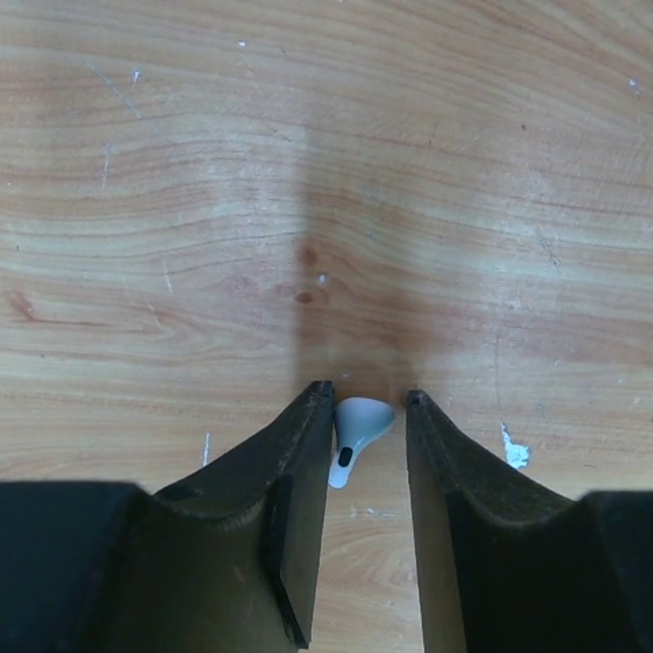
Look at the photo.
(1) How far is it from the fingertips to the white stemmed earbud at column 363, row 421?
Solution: About 7 millimetres
